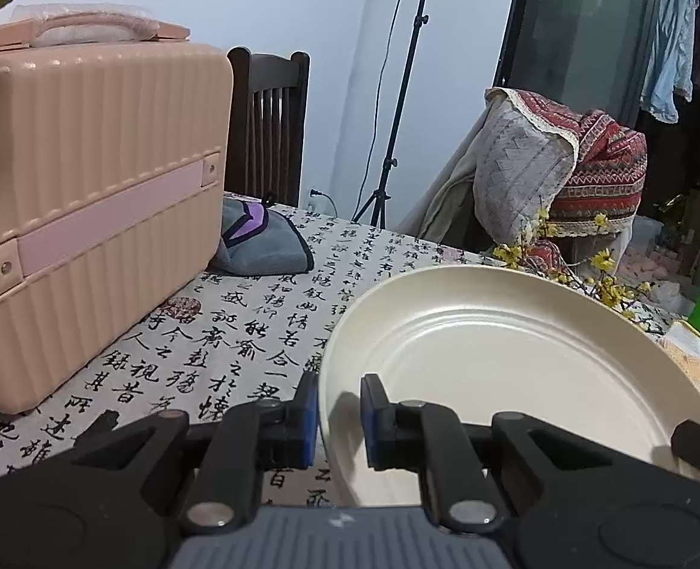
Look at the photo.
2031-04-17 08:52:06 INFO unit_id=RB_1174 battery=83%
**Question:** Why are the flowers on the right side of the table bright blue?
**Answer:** The flowers are not blue; they are yellow.

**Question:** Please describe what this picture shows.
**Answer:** A black gripper is positioned at a large cream dish on a table whose cloth bears printed Chinese calligraphy, with a pink ribbed case, a grey cloth item and yellow flowers nearby, and a chair, a stand and draped textiles in the background.

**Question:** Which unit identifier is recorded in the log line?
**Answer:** RB_1174

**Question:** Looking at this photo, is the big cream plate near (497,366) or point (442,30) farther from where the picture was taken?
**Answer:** Point (442,30)

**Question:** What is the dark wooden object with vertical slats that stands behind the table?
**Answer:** A chair

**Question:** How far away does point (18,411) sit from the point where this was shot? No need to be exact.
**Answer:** Roughly 0.23m

